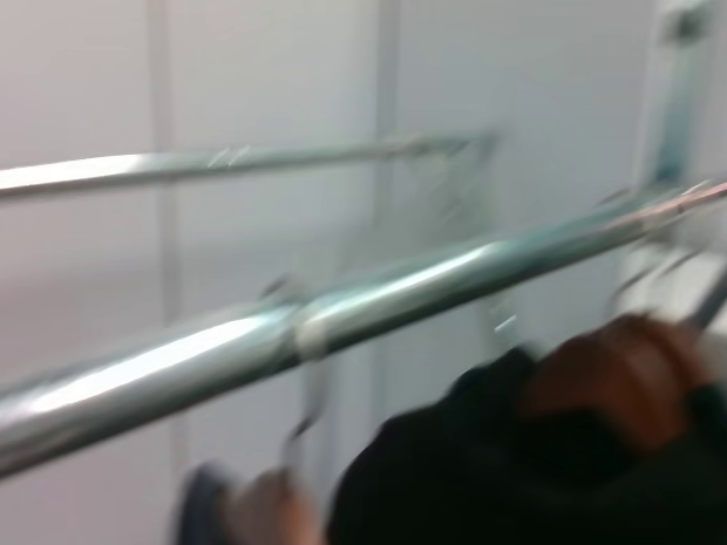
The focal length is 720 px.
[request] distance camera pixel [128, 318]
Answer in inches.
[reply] ~31.0 inches
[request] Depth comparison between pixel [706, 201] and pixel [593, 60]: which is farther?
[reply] Pixel [593, 60]
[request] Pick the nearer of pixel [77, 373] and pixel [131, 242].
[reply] Pixel [77, 373]
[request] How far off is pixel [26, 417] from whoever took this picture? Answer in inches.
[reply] ~6.8 inches
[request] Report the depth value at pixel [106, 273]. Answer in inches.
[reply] ~30.2 inches
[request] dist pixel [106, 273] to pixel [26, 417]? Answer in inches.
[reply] ~24.6 inches
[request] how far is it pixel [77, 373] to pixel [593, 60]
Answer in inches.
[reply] ~29.8 inches
